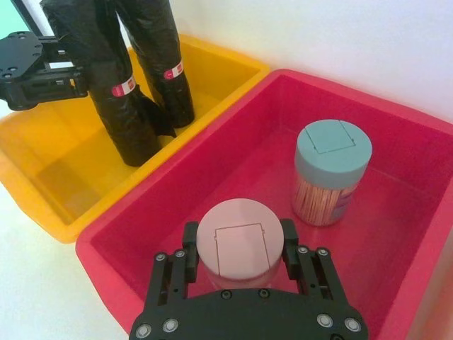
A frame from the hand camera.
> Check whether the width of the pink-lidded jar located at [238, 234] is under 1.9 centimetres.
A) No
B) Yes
A) No
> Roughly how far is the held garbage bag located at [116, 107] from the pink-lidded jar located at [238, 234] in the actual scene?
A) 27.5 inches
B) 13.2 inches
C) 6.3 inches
C) 6.3 inches
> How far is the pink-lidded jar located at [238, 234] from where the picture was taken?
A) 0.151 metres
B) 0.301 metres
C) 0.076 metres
A) 0.151 metres
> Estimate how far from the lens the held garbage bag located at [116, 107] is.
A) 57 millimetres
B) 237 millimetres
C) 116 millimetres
B) 237 millimetres
